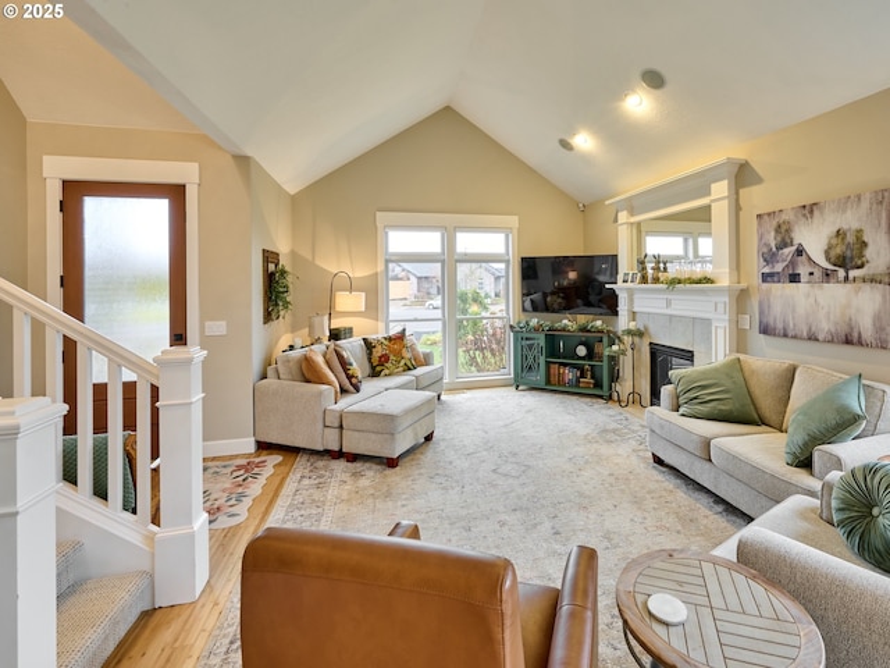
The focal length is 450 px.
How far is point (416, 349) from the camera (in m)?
5.62
